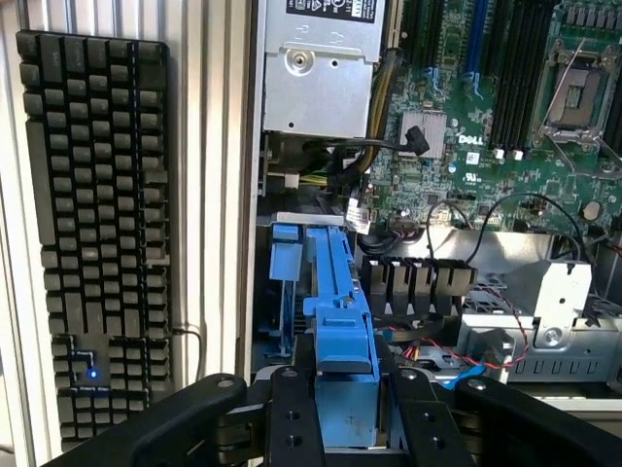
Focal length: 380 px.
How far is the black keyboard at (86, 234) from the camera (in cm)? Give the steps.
Actual size ≈ 12.2 cm
Edge pixels: (40, 240), (168, 226)
Size in the image = √((168 − 40)² + (240 − 226)²) = 129 px
Distance from the camera = focal length × actual size ÷ size in the image = 380 × 12.2 ÷ 129 = 35.9 cm
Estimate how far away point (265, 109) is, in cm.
22.5
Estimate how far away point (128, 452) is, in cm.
7.9
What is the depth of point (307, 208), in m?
0.280
